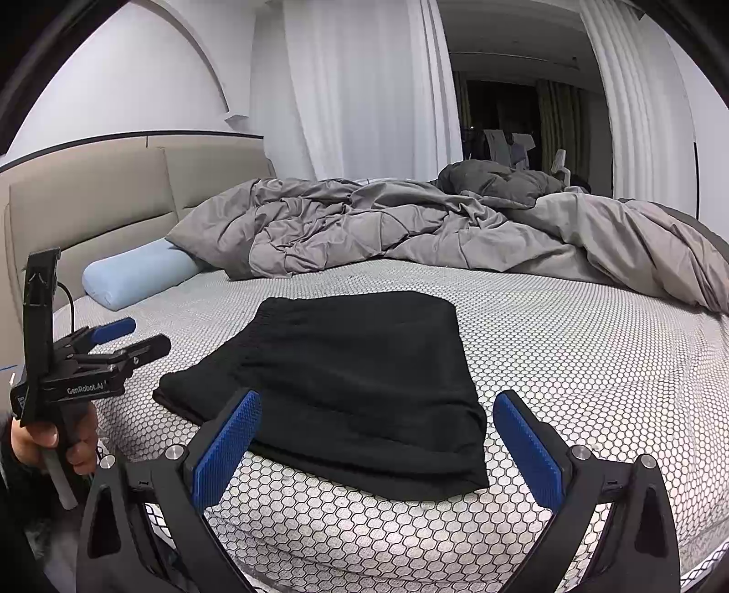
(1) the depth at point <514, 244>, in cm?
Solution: 58.6 cm
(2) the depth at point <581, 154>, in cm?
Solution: 276.1 cm
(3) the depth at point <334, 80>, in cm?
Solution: 150.4 cm
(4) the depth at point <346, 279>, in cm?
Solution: 63.6 cm
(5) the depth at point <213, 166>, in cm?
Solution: 138.5 cm
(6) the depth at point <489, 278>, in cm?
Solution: 56.7 cm
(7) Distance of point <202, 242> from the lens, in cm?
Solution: 79.3 cm
